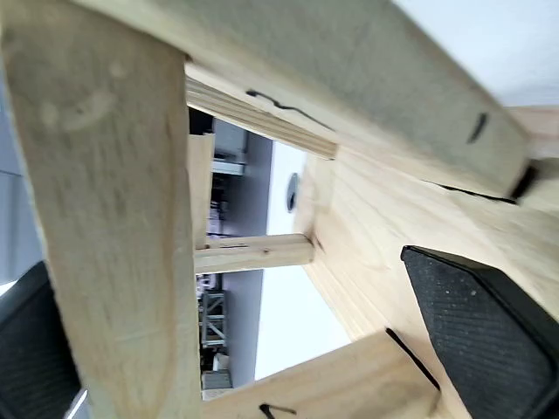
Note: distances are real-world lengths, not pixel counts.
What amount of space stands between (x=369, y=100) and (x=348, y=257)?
169mm

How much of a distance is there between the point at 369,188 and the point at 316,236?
0.09 m

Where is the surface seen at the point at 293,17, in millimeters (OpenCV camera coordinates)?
(2, -38, 48)

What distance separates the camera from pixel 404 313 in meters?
0.15

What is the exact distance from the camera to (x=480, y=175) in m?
0.08

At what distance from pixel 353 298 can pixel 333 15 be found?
0.625 ft

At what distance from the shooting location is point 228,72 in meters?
0.06

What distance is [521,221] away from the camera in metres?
0.09

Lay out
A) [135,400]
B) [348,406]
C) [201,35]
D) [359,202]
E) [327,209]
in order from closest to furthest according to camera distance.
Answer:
1. [201,35]
2. [135,400]
3. [348,406]
4. [359,202]
5. [327,209]

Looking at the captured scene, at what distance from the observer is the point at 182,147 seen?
52 millimetres

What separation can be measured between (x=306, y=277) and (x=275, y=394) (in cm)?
16.7

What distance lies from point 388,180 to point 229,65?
0.14 meters

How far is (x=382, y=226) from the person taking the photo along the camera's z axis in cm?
17.3

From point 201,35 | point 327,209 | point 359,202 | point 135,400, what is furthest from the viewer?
point 327,209

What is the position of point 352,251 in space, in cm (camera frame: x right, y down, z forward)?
(5.8, 1.8, 20.9)

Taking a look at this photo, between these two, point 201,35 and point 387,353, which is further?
point 387,353

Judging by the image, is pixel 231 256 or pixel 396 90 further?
pixel 231 256

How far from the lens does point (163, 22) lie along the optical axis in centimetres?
4.4

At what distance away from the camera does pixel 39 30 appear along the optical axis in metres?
0.04

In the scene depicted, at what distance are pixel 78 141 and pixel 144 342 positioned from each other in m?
0.04

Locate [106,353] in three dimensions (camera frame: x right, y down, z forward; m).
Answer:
(-0.038, 0.028, 0.059)

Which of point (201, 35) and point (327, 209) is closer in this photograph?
point (201, 35)

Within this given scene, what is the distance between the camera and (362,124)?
6.3 cm
